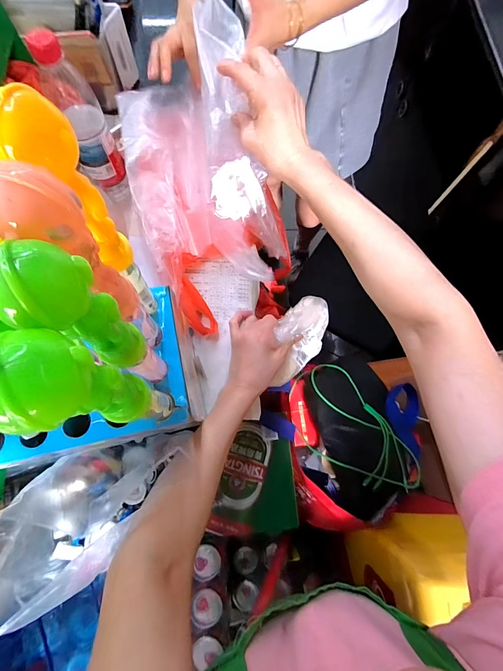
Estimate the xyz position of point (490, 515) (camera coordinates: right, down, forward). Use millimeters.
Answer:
(148, 112, 192)

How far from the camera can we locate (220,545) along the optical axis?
1.804ft

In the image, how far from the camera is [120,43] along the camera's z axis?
0.55m

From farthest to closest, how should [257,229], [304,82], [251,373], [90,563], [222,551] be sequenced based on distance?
[304,82] → [222,551] → [257,229] → [251,373] → [90,563]

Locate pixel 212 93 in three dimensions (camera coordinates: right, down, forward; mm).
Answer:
(-47, -292, 373)

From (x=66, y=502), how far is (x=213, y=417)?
0.689 feet

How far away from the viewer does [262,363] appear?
419 millimetres

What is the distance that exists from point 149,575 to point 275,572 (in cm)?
39.7

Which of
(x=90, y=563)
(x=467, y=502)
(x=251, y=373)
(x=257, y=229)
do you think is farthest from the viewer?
(x=257, y=229)

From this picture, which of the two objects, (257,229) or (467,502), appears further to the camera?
(257,229)

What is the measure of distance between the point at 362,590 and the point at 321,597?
38 mm

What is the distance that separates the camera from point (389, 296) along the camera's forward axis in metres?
0.29

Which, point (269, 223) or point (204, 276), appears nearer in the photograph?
point (269, 223)

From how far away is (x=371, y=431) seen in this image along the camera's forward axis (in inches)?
24.85

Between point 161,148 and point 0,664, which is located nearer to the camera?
point 0,664

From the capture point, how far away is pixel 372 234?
0.30 metres

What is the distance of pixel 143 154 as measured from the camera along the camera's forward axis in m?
0.44

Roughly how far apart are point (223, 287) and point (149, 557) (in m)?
0.36

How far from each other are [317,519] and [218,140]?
69.5 centimetres

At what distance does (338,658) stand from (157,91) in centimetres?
71.9

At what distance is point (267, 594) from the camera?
0.50 m

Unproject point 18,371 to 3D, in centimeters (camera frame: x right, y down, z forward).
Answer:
(-6.9, 1.1, 9.2)

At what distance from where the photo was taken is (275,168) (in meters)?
0.34
